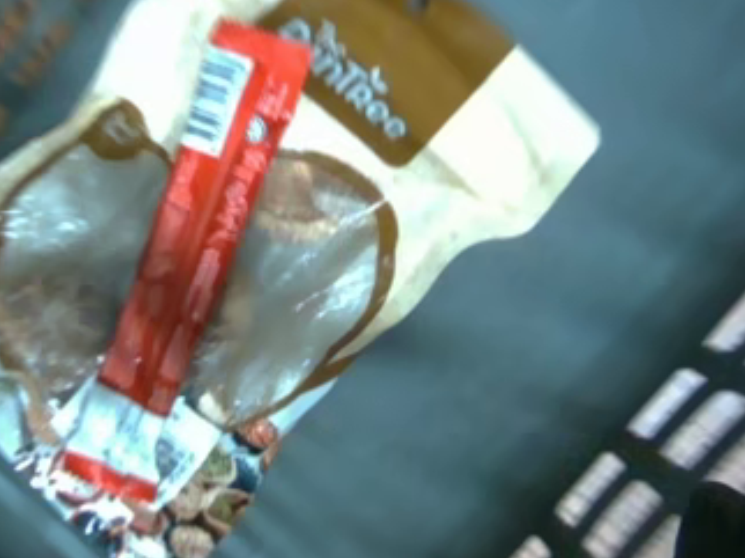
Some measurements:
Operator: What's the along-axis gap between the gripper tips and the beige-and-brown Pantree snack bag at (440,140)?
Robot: Approx. 0.167 m
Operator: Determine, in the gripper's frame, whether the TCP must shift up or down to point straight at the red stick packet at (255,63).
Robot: Up
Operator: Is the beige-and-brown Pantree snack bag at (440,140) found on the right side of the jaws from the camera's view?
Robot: Yes
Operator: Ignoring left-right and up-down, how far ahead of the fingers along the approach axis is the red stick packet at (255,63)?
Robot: Approx. 0.168 m
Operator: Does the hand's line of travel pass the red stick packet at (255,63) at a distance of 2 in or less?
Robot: Yes
